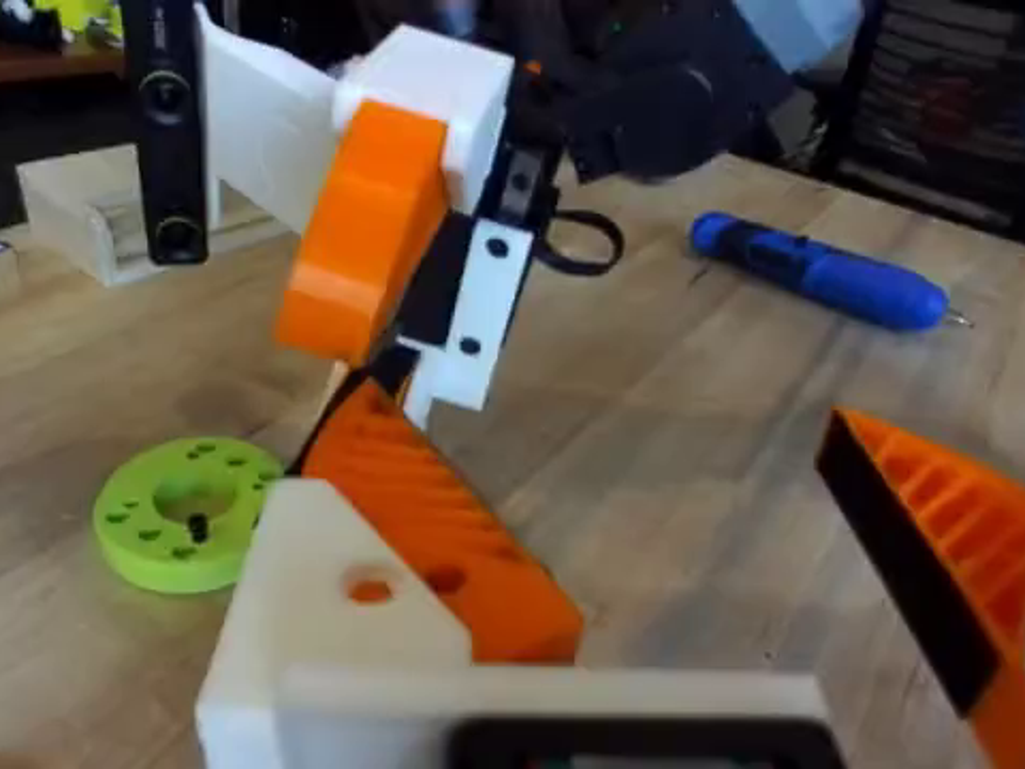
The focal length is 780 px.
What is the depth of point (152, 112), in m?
0.271
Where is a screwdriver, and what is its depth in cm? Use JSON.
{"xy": [853, 285], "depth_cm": 61.7}
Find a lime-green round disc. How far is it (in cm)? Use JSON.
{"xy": [199, 479], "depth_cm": 39.3}
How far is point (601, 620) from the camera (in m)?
0.366
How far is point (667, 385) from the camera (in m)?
0.531
